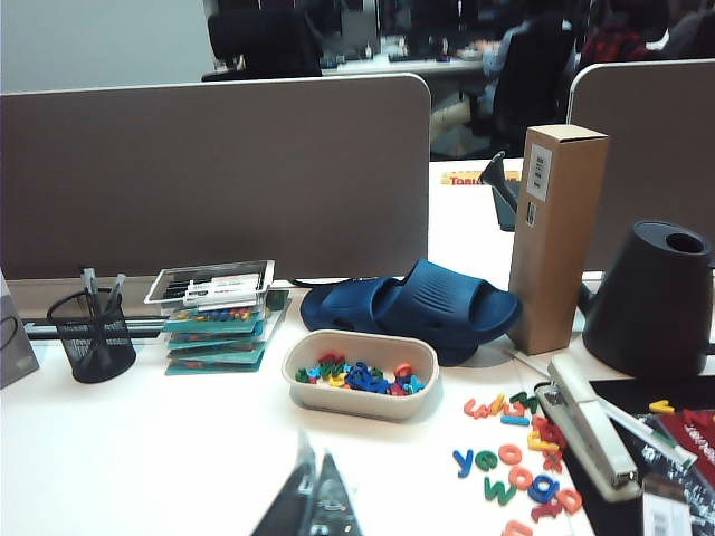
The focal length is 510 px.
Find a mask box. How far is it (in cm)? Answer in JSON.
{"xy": [564, 155], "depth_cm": 55.8}
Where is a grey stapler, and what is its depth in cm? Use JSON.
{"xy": [570, 401], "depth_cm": 55.2}
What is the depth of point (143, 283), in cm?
84.9
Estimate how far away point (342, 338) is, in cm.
68.0
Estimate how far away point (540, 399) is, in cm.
60.8
